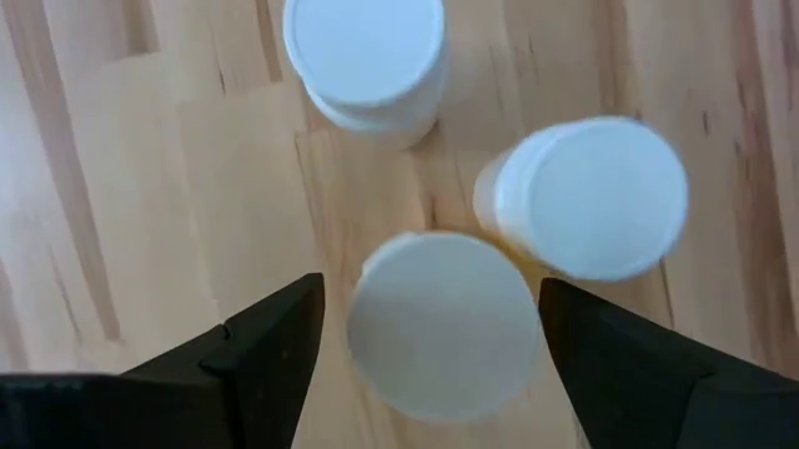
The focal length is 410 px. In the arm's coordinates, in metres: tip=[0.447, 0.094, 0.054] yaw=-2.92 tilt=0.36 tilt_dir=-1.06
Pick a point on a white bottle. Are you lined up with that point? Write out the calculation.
White bottle: pixel (581, 193)
Where the gripper would land: (439, 298)
Offset right in the picture ~ 0.030 m
Offset up in the picture ~ 0.026 m
Picture right, in the arm's axes = (cos(yaw), sin(yaw)) = (cos(-2.92), sin(-2.92)) = (-0.976, -0.220)
Picture up, in the arm's axes = (-sin(yaw), cos(yaw)) = (0.220, -0.976)
Move = offset right * picture right + offset up * picture up = 0.030 * (-0.976, -0.220) + 0.026 * (0.220, -0.976) = (-0.024, -0.032) m
Target = tip + move = (0.447, 0.094) + (-0.024, -0.032) = (0.423, 0.062) m
Distance to move = sqrt((-0.024)**2 + (-0.032)**2) = 0.040 m
Lined up (within 0.02 m)? 0.040 >= 0.02, so no
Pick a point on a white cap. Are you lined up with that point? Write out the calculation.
White cap: pixel (445, 336)
Where the gripper would land: (439, 298)
Offset right in the picture ~ 0.001 m
Offset up in the picture ~ -0.005 m
Picture right, in the arm's axes = (cos(yaw), sin(yaw)) = (cos(-2.92), sin(-2.92)) = (-0.976, -0.220)
Picture up, in the arm's axes = (-sin(yaw), cos(yaw)) = (0.220, -0.976)
Move = offset right * picture right + offset up * picture up = 0.001 * (-0.976, -0.220) + (-0.005) * (0.220, -0.976) = (-0.002, 0.005) m
Target = tip + move = (0.447, 0.094) + (-0.002, 0.005) = (0.445, 0.099) m
Distance to move = sqrt((-0.002)**2 + 0.005**2) = 0.005 m
Lined up (within 0.02 m)? 0.005 < 0.02, so yes
